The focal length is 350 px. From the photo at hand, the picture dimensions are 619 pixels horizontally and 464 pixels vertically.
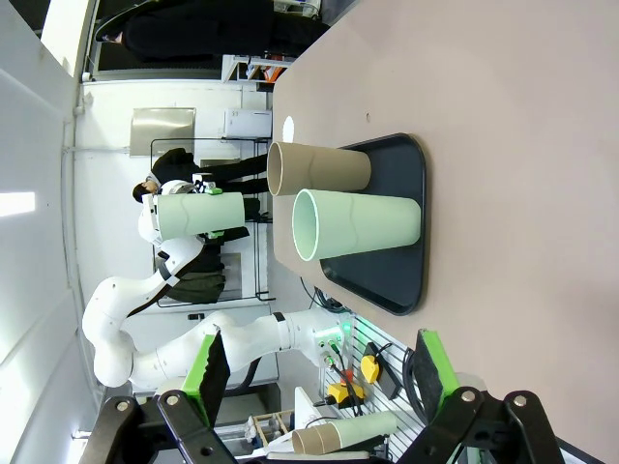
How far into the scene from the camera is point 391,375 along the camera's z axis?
0.783 metres

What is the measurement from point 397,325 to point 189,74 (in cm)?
431.6

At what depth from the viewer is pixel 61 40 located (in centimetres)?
281.5

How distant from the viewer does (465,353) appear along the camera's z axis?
38.3 centimetres

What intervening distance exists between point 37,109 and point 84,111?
1.187 metres

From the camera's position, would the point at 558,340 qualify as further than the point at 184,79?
No

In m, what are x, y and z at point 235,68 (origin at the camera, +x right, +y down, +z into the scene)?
(-0.785, -1.788, 3.232)

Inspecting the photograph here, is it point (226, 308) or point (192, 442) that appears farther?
point (226, 308)

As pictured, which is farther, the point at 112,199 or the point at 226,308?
the point at 226,308

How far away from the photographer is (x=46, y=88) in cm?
236.4

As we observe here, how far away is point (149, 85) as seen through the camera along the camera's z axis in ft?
11.955

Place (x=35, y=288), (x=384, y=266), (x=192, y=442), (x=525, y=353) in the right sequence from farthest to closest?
(x=35, y=288) > (x=384, y=266) > (x=525, y=353) > (x=192, y=442)

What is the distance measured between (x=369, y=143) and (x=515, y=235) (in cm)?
29.1

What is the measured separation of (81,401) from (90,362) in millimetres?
576

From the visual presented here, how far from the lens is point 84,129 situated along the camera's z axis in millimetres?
3395

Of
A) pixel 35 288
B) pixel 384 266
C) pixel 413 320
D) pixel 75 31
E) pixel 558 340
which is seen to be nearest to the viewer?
pixel 558 340

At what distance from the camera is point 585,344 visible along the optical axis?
0.236 m

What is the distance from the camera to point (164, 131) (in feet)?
12.489

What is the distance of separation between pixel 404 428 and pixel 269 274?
3824 mm

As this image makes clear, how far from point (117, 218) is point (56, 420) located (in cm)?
237.9

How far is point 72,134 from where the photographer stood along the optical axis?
322.7 cm

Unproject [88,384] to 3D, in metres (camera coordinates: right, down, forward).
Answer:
(-2.744, 1.733, 3.447)

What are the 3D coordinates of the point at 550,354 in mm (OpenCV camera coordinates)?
(230, 107, 272)
